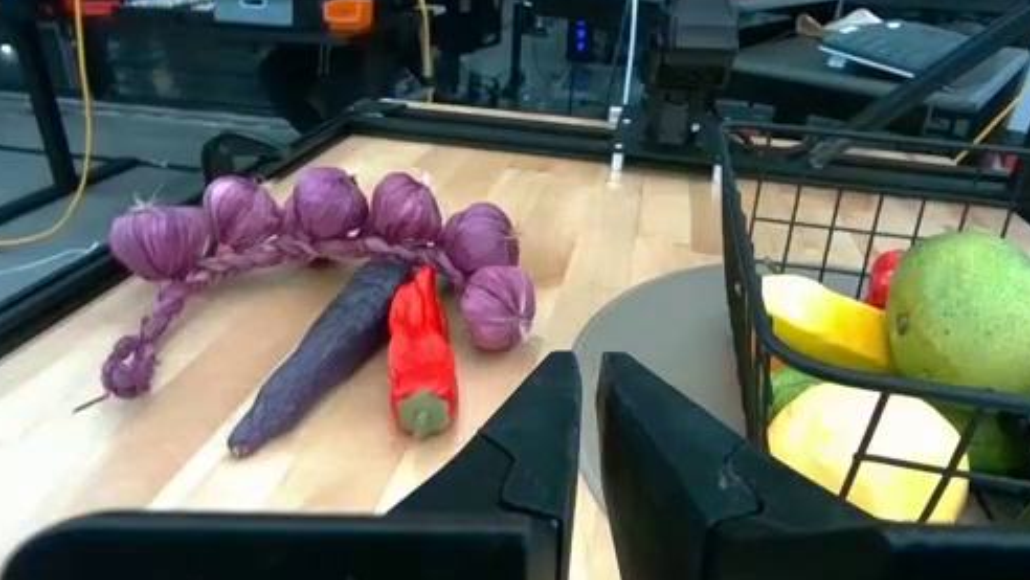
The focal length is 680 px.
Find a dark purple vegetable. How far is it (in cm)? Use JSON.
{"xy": [346, 336], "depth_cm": 39.7}
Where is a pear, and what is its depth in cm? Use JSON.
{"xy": [993, 313], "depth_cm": 28.3}
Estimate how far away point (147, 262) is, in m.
0.433
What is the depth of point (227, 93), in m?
3.343
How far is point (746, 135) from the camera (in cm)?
76.2
